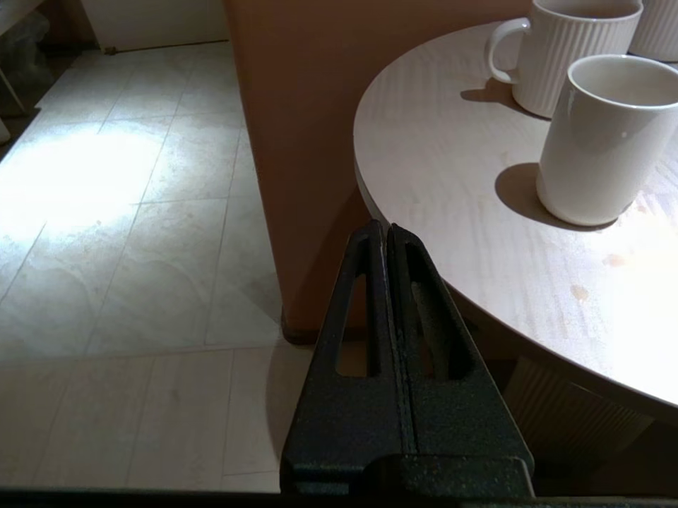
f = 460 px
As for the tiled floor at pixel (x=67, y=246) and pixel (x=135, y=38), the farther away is pixel (x=135, y=38).
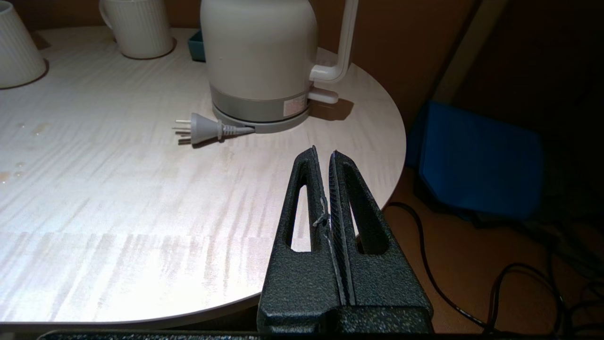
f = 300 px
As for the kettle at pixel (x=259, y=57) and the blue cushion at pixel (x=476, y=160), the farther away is the blue cushion.
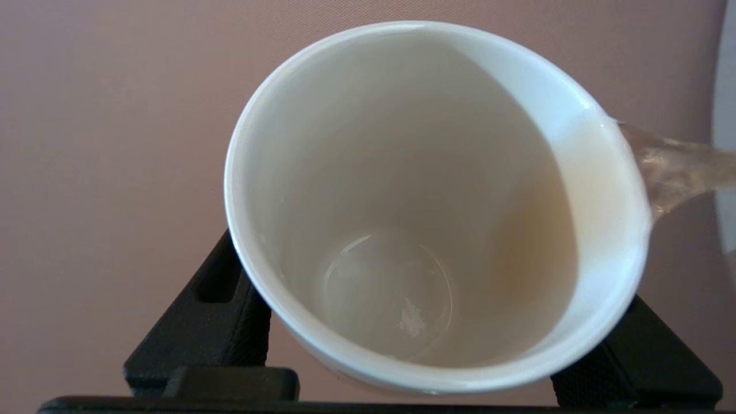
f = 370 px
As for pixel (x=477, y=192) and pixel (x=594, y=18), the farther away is pixel (x=594, y=18).
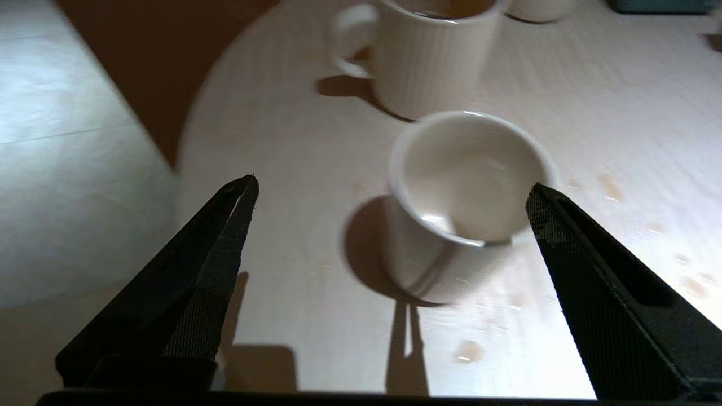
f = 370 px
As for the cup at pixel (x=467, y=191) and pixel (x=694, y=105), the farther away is pixel (x=694, y=105).
